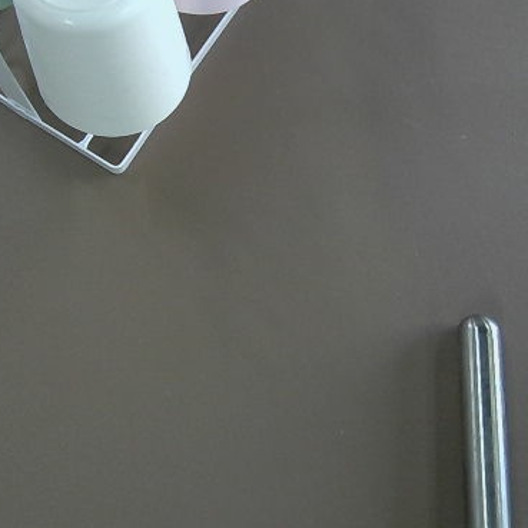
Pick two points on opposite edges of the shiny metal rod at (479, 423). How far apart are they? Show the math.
True size ≈ 2.2 cm
Endpoints: (465, 424), (505, 423)
Size in pixels = sqrt((505 - 465)^2 + (424 - 423)^2) = 40 px
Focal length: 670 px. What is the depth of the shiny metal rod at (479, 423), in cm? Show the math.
Distance = focal length * true size / size in pixels = 670 * 2.2 / 40 = 36.9 cm
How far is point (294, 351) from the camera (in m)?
0.389
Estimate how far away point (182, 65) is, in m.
0.311
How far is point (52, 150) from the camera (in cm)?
39.8
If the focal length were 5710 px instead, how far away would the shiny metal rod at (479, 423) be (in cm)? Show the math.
Distance = focal length * true size / size in pixels = 5710 * 2.2 / 40 = 314.1 cm
